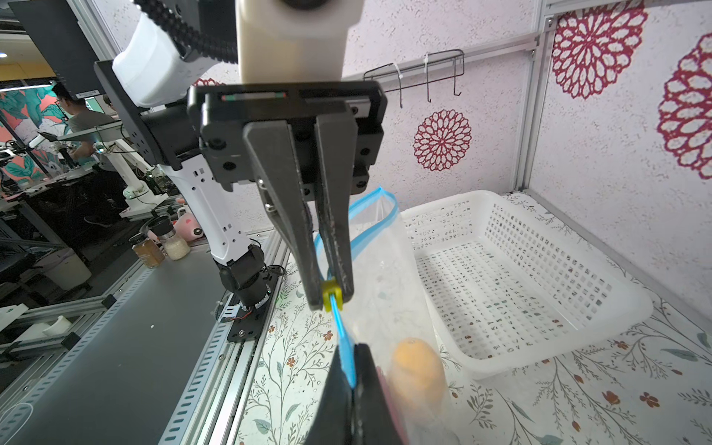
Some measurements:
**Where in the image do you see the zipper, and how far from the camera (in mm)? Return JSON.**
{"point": [345, 343], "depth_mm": 88}

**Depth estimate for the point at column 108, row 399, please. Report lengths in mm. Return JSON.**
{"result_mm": 466}

